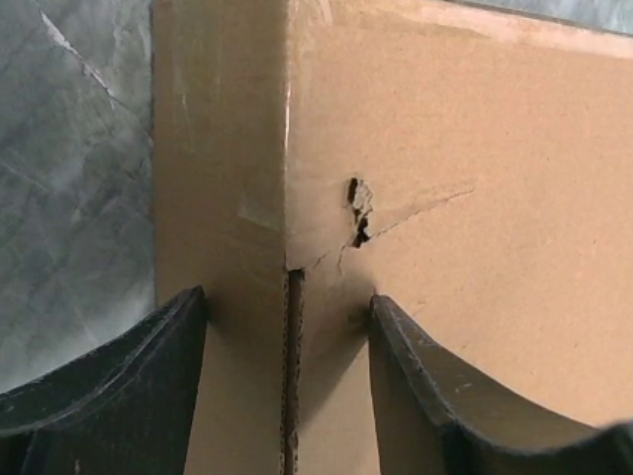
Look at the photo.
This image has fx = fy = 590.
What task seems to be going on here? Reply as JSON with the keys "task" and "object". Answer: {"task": "gripping or handling a box, possibly to move, open or inspect it", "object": "damaged brown cardboard box"}
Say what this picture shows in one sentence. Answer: Two dark gripper fingers are at the edge of a taped, damaged brown cardboard box on a grey marbled surface.
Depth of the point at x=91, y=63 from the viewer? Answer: 15.0 cm
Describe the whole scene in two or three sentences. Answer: A brown cardboard box with clear tape over part of it lies on a grey, marbled surface. One face has a ragged hole with creases running from it, and there is an open gap along the box's edge. Two dark gripper fingers reach in from the bottom of the view, on either side of that edge.
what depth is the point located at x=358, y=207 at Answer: 13.6 cm
